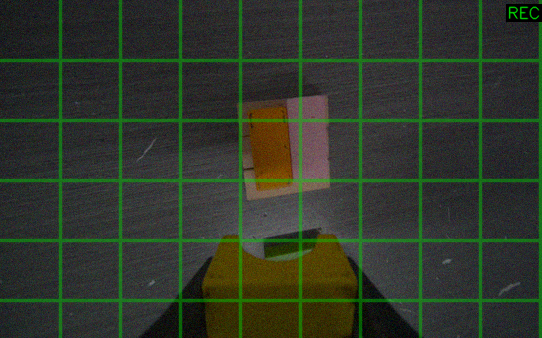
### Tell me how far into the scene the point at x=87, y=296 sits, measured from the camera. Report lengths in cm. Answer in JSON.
{"result_cm": 17}

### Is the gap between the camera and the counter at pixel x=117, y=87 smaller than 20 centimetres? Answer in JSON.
{"result": true}

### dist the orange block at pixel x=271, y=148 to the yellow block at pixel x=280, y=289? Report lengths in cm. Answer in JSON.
{"result_cm": 9}

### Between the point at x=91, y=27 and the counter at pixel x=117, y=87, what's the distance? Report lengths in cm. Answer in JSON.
{"result_cm": 4}

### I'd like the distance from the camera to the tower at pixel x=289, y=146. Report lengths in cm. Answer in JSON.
{"result_cm": 14}

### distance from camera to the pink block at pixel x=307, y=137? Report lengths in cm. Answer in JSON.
{"result_cm": 15}

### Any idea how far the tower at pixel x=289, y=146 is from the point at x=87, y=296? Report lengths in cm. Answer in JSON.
{"result_cm": 22}

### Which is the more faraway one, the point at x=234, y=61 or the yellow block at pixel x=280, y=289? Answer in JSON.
{"result": "point at x=234, y=61"}

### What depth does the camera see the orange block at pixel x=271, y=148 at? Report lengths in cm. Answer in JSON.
{"result_cm": 14}

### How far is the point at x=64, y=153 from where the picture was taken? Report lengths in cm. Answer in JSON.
{"result_cm": 15}

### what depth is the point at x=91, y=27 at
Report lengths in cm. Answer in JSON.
{"result_cm": 14}

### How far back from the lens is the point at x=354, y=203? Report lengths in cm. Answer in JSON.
{"result_cm": 19}

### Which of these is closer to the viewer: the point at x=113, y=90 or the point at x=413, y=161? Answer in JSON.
{"result": "point at x=113, y=90"}

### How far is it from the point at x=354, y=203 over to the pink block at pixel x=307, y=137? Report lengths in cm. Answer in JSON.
{"result_cm": 9}

